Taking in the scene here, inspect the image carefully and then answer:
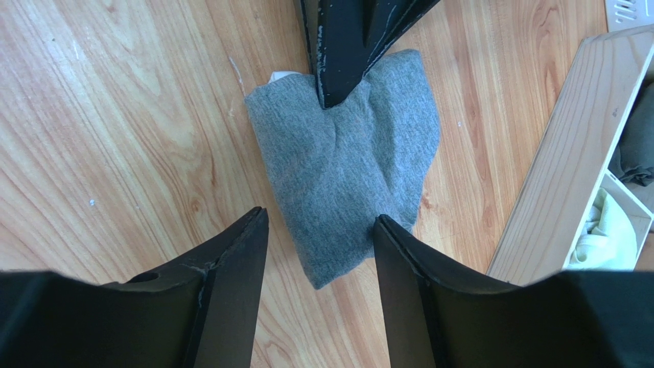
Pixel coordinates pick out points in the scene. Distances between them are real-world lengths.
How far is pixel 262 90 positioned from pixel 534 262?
0.234m

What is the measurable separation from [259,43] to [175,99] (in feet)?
0.156

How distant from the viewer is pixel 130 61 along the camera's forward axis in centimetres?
13.6

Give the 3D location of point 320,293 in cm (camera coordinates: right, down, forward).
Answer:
(-0.1, 6.7, 20.0)

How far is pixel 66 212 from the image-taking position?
13.4 centimetres

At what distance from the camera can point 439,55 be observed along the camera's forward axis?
0.690ft

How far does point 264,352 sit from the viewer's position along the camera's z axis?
18.9 cm

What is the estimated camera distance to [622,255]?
0.844 feet

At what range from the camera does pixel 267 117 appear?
0.464 ft

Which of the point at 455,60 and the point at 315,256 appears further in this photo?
the point at 455,60

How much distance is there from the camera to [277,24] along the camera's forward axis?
0.161m

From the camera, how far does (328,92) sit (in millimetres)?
152

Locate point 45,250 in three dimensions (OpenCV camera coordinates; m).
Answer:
(-0.114, 0.028, 0.133)

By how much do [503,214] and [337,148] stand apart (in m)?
0.189

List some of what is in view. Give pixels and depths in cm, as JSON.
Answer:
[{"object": "underwear", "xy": [345, 173], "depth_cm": 15.2}]

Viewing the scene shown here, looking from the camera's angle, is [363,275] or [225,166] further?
[363,275]

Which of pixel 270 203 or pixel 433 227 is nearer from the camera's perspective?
pixel 270 203

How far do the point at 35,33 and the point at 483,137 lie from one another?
257 millimetres
